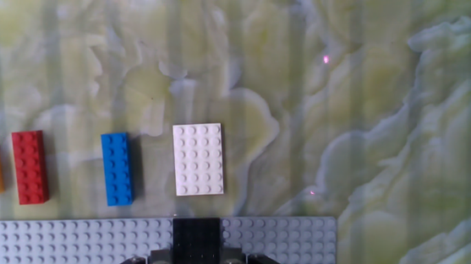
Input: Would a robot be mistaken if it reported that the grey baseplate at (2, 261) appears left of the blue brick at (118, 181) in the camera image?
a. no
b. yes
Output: a.
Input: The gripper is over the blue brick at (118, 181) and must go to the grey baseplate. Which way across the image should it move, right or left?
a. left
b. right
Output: a.
